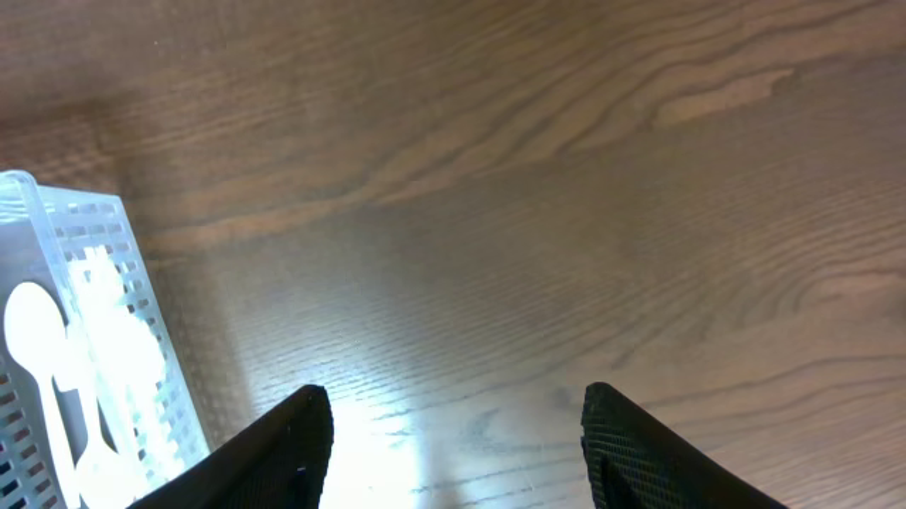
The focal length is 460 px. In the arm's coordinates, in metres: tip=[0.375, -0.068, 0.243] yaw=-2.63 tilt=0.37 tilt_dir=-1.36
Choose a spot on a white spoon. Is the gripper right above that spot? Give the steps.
White spoon: at (33, 320)
Going straight down, the gripper lands at: (412, 273)
Offset right in the picture ~ -0.266 m
Offset up in the picture ~ -0.031 m
Picture right, in the arm's axes = (cos(yaw), sin(yaw)) = (cos(-2.63), sin(-2.63)) = (-0.872, -0.490)
Picture up, in the arm's axes = (-sin(yaw), cos(yaw)) = (0.490, -0.872)
Move = offset right * picture right + offset up * picture up = -0.266 * (-0.872, -0.490) + (-0.031) * (0.490, -0.872) = (0.217, 0.157) m
Goal = tip + move = (0.375, -0.068) + (0.217, 0.157) = (0.592, 0.089) m
Length of the move = sqrt(0.217**2 + 0.157**2) = 0.268 m
Lined up (within 0.02 m)? 0.268 >= 0.02, so no
